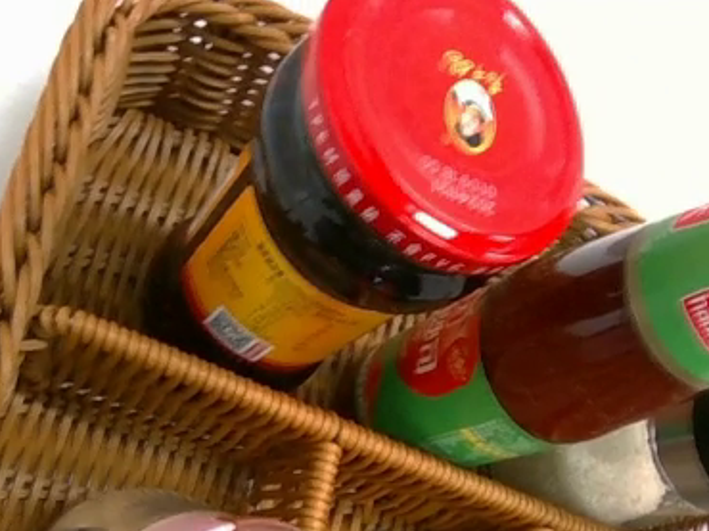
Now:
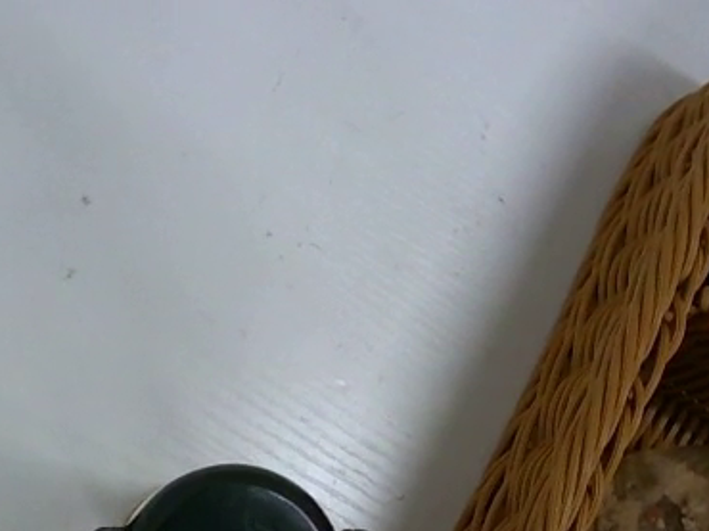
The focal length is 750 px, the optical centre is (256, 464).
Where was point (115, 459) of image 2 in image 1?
out of view
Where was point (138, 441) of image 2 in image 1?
out of view
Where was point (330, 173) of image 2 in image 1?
out of view
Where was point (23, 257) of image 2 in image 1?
out of view
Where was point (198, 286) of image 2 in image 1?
out of view
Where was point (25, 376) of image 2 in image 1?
out of view
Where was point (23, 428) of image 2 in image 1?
out of view
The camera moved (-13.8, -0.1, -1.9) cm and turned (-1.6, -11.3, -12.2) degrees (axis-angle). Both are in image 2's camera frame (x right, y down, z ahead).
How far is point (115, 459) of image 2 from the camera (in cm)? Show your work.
In image 1: out of view, so can't triangulate
Estimated depth ≈ 23.2 cm
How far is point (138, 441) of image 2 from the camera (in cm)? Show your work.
In image 1: out of view, so can't triangulate
Estimated depth ≈ 23.4 cm
